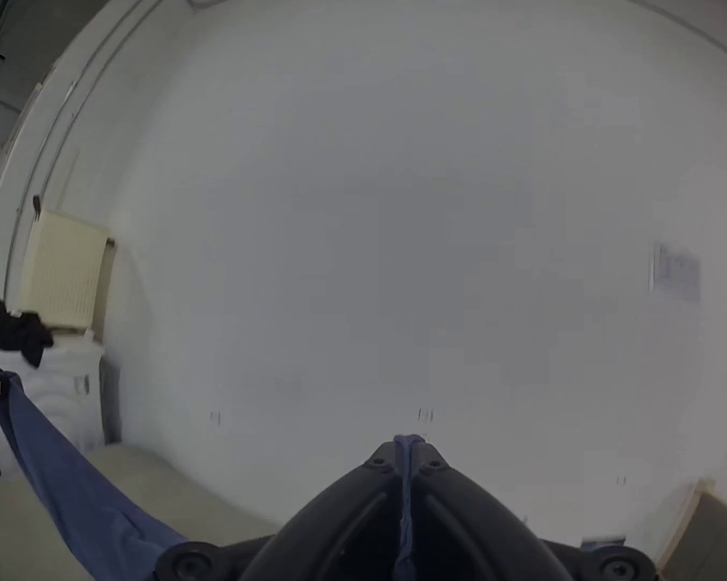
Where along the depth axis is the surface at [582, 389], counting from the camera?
23.6 in
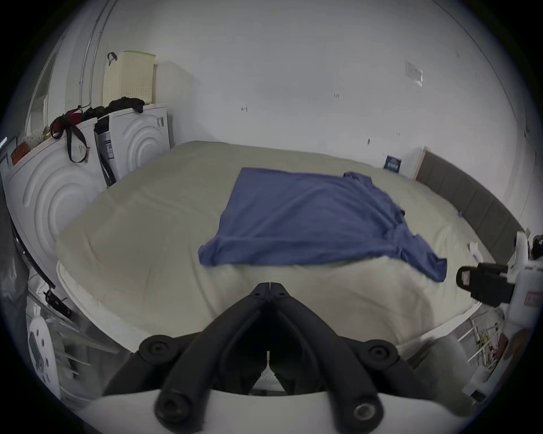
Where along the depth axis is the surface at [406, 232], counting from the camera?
13.5 in
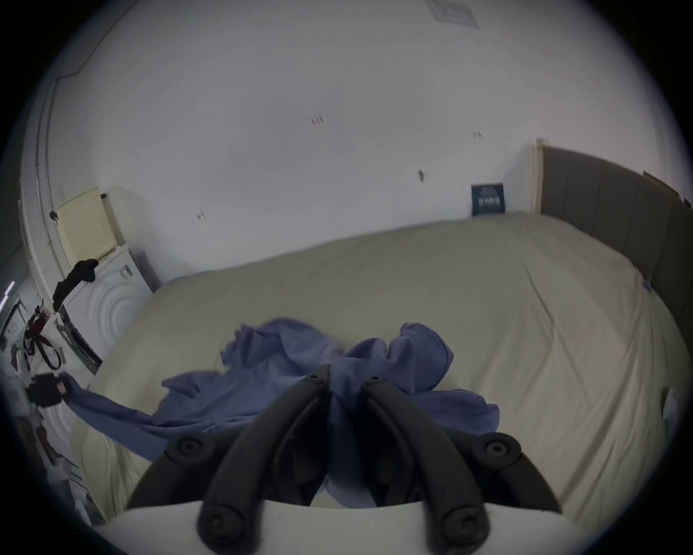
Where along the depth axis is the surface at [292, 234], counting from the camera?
32.9 in
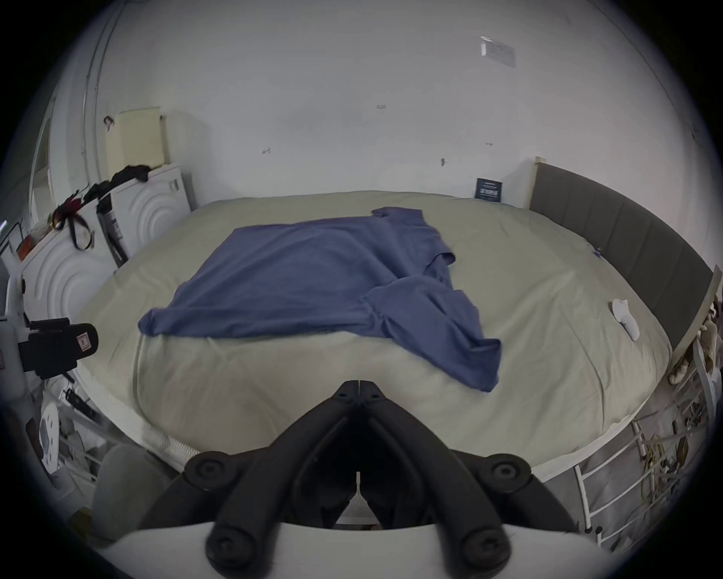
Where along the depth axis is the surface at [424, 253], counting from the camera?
18.5 in
